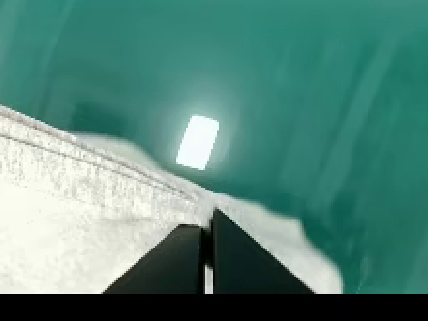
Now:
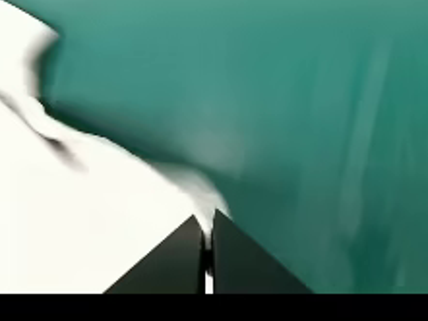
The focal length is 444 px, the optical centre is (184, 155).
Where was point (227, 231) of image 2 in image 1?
on the gripper
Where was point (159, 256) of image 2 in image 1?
on the gripper
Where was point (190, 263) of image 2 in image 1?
on the gripper
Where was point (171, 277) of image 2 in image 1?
on the gripper
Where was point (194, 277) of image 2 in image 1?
on the gripper
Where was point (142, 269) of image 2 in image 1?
on the gripper
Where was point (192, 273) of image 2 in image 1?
on the gripper
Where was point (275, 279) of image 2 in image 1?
on the gripper
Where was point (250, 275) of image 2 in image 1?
on the gripper
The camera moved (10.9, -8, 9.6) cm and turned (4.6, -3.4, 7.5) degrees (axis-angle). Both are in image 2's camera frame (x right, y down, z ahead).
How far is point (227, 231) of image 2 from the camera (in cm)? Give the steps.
Match in image 1: it moves with the camera, so can't triangulate
Depth by eye ≈ 14.5 cm
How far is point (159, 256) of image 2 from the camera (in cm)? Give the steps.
Match in image 1: it moves with the camera, so can't triangulate
Depth by eye ≈ 12.7 cm
